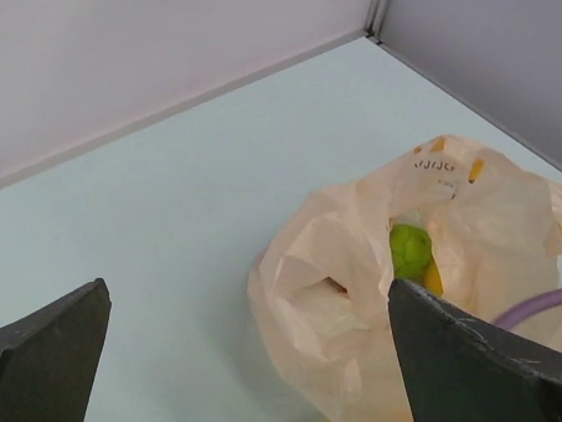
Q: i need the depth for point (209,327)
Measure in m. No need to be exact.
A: 0.55m
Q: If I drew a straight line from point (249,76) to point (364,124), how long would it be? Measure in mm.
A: 219mm
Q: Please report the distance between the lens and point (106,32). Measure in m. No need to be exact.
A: 0.63m
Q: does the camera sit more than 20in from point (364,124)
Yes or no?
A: yes
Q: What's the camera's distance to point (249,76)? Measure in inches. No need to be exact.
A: 34in
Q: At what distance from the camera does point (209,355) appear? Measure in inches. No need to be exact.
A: 21in
